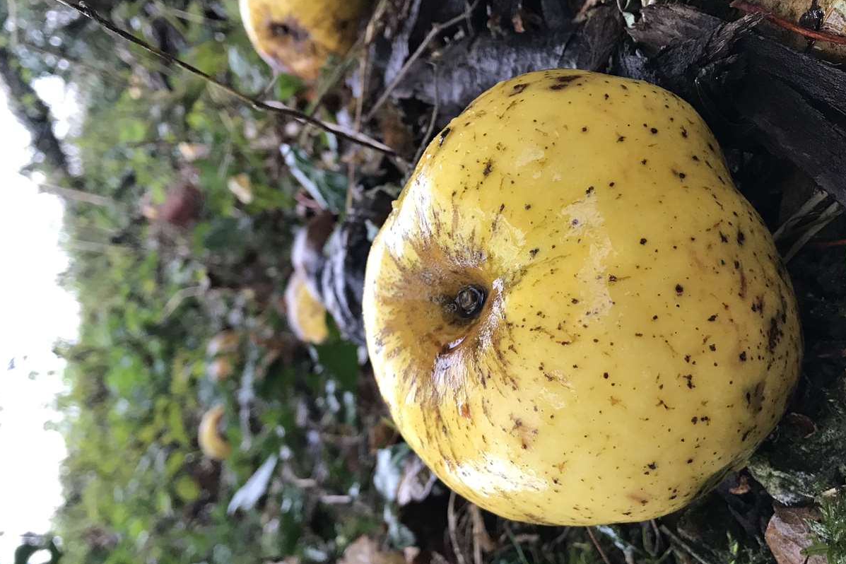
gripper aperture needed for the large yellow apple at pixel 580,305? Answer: 3.2 inches.
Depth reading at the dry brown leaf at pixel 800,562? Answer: 5.9 inches.
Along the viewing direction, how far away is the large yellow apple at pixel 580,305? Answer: 5.0 inches.
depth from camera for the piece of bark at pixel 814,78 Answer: 5.4 inches.
